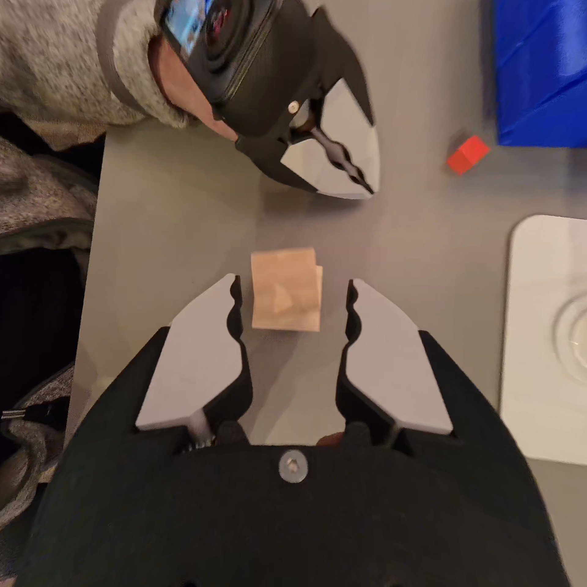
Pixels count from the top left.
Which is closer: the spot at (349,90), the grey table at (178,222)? the spot at (349,90)
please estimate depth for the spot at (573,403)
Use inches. 8.9 inches
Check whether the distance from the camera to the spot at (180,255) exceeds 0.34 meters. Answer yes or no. no
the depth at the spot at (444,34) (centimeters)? 25.3 centimeters
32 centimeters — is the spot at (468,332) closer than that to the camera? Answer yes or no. yes
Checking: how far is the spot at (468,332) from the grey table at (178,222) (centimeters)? 30.0 centimeters
